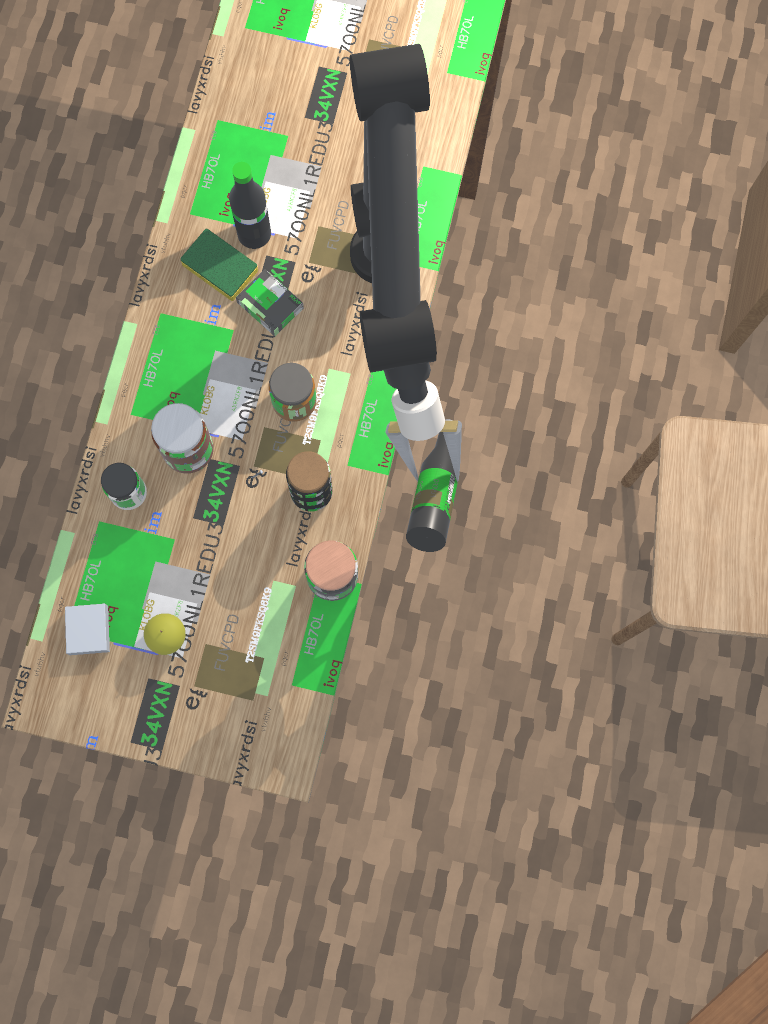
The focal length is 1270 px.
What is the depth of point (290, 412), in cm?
210.6
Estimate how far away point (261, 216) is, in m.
2.127
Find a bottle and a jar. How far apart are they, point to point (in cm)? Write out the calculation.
Bottle: at (249, 208), depth ≈ 208.7 cm
Jar: at (309, 481), depth ≈ 199.7 cm
Difference in the image plane ≈ 46.4 cm
Depth difference = 208.7 - 199.7 = 9.0 cm
Total distance = √(difference in the image plane² + depth difference²) = √(46.4² + 9.0²) = 47.3 cm
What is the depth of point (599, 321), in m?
3.123
